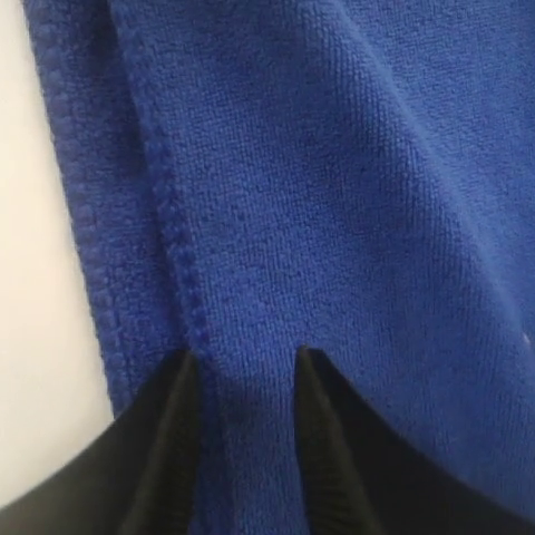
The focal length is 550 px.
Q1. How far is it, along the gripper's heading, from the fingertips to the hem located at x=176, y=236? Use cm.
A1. 1.3 centimeters.

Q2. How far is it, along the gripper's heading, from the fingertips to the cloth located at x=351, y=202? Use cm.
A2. 2.7 centimeters.

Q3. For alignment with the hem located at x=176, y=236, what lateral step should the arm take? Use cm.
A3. Left by 1.5 centimeters.

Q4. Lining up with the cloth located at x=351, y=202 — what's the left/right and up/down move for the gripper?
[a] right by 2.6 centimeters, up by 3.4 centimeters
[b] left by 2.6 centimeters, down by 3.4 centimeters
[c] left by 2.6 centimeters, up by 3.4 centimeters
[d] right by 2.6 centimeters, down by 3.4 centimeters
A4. a

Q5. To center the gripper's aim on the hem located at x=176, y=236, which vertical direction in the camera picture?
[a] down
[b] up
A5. b

